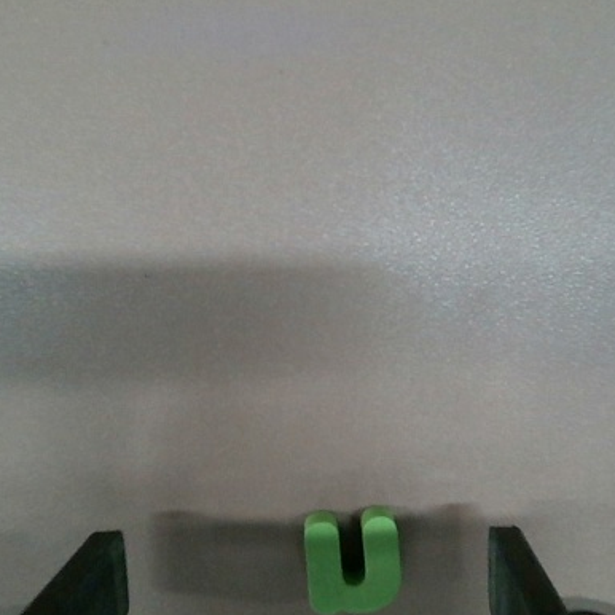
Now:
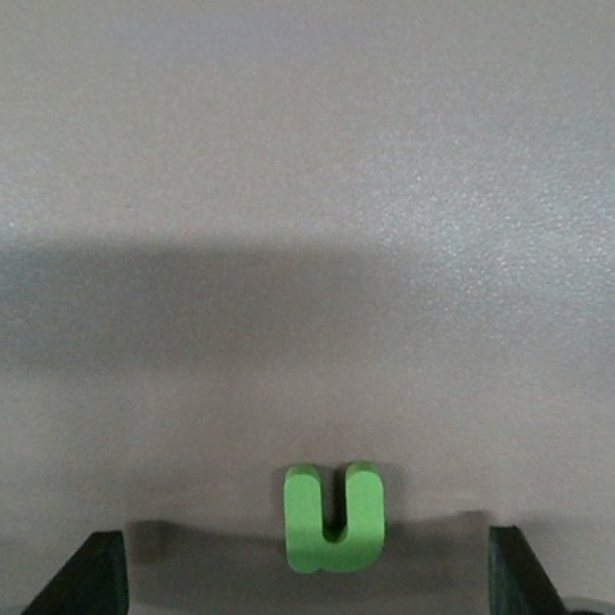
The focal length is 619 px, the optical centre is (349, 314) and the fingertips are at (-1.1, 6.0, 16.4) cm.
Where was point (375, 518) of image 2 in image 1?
[391, 559]
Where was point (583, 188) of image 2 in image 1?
[573, 190]
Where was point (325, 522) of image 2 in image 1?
[344, 564]
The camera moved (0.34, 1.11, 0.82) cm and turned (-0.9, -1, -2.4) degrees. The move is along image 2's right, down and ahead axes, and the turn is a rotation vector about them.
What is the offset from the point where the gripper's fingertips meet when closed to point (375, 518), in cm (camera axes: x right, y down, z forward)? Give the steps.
In image 1: (391, 559)
Lens distortion: small
With the camera's turn undone = (391, 559) rotated by (0.9, 1, 2.4) degrees = (392, 550)
Parallax in y = 550 − 518 = 32 px
Pixels from centre = 550 − 314 = 236 px
Depth = (focal length × move down − pixels from centre × move ahead) ÷ parallax = (619 × 1.11 − 236 × 0.82) ÷ 32 = (687.09 − 193.52) ÷ 32 = 493.57 ÷ 32 = 15.4 cm
Right of the camera = (x − centre x) × depth ÷ focal length = (375 − 349) × 15.4 ÷ 619 = 0.6 cm
Down from the camera = (y − centre y) × depth ÷ focal length = (518 − 314) × 15.4 ÷ 619 = 5.1 cm
From the fingertips = (right, down, depth) − fingertips = (0.6, 5.1, 15.4) − (-1.1, 6.0, 16.4) = (1.7, -0.9, -1.0) cm
Between the fingers? yes
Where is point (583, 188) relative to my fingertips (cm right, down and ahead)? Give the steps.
In image 1: (573, 190)
Lens distortion: small
With the camera's turn undone = (573, 190) rotated by (0.9, 1, 2.4) degrees = (591, 189)
Parallax in x = 591 − 583 = 8 px, too small to triangulate
Estimated depth ≈ 14.7 cm
Right of the camera = (x − centre x) × depth ÷ focal length = (583 − 349) × 14.7 ÷ 619 = 5.6 cm
Down from the camera = (y − centre y) × depth ÷ focal length = (188 − 314) × 14.7 ÷ 619 = -3.0 cm
From the fingertips = (right, down, depth) − fingertips = (5.6, -3.0, 14.7) − (-1.1, 6.0, 16.4) = (6.7, -9.0, -1.7) cm
Between the fingers? no
